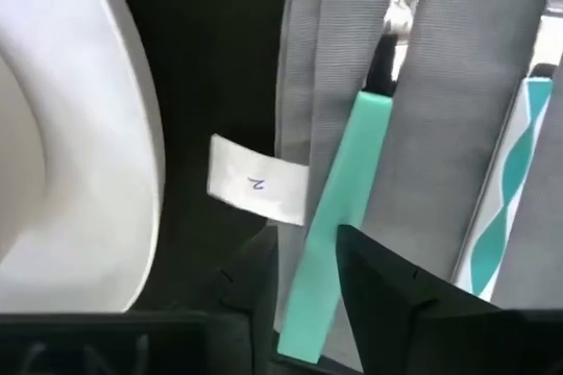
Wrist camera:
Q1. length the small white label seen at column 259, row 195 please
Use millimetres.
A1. 36mm

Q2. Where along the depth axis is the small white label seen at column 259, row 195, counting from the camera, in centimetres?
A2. 12.1cm

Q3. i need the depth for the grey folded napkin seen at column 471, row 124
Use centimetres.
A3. 10.4cm

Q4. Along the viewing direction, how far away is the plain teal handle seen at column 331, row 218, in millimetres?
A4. 115mm

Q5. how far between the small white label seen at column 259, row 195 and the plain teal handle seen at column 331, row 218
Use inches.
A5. 1.0in

